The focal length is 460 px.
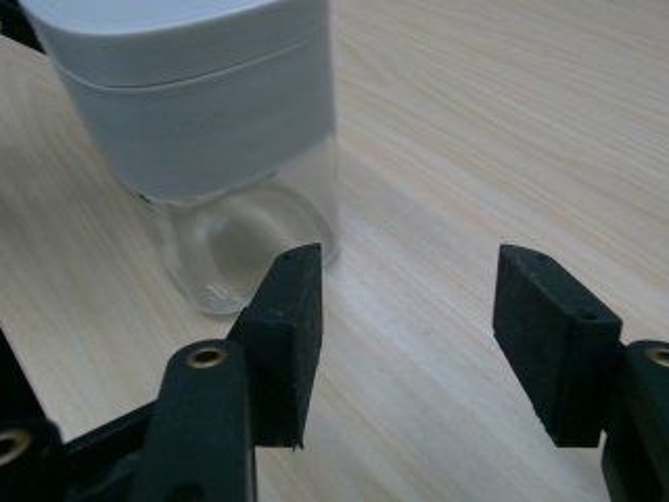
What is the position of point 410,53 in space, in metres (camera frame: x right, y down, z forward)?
(0.055, -0.141, 0.319)

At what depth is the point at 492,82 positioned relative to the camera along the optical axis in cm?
29.2

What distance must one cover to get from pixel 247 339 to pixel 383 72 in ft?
0.915

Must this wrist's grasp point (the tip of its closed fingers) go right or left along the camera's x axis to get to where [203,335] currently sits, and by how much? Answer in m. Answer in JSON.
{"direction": "left", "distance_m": 0.069}

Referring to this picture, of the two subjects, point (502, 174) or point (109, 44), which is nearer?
point (109, 44)

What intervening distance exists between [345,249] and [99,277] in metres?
0.106

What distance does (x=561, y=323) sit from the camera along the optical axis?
0.234 ft

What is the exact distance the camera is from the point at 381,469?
0.483 feet

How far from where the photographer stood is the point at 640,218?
212mm

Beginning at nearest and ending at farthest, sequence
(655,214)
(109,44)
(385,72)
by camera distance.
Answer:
(109,44) → (655,214) → (385,72)

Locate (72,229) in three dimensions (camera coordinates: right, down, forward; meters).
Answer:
(-0.121, -0.010, 0.221)

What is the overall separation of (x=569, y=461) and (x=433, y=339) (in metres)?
0.061

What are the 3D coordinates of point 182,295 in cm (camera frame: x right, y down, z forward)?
(-6.2, 1.9, 19.4)

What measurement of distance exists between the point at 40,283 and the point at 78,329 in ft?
0.108

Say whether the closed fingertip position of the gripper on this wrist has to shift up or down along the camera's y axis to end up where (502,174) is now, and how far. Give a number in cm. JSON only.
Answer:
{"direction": "up", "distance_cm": 4.7}

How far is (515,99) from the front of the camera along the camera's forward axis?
280 mm

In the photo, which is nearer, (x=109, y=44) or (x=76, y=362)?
(x=109, y=44)

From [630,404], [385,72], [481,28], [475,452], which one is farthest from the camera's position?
[481,28]

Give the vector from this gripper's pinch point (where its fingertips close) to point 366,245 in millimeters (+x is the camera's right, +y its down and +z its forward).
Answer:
(-3, -9, 96)

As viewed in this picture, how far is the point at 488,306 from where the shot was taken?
0.184 m

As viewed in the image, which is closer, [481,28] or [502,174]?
[502,174]

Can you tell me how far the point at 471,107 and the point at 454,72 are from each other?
4.3 cm

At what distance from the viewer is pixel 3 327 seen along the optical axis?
0.189 m

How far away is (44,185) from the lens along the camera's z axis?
0.241 metres

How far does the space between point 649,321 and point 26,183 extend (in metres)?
0.300

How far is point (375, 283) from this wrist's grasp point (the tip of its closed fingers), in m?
0.083

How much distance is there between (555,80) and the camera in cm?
29.3
